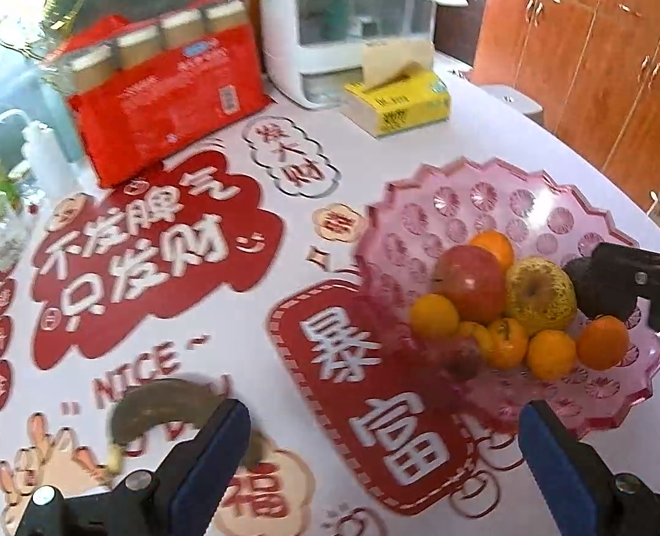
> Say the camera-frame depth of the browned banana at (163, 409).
It's 249 mm away.
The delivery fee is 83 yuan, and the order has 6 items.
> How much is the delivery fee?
The delivery fee is 83 yuan.
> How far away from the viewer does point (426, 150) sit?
477 mm.
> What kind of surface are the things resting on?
They are on a table with a white covering printed with red designs and Chinese characters.
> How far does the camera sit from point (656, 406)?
Its depth is about 236 mm.
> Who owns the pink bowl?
The photo can't show who owns the pink bowl.
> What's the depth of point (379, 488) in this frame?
I'd estimate 230 mm.
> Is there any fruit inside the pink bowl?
Yes, there are several pieces of fruit in the pink bowl.
